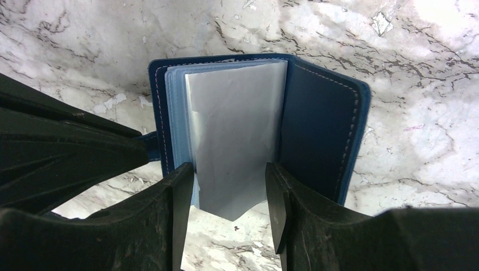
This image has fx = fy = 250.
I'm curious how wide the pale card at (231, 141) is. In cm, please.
~5.1 cm
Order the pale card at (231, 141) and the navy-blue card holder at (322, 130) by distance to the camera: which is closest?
The navy-blue card holder
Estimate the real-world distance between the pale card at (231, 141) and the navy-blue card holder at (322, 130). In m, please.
~0.051 m
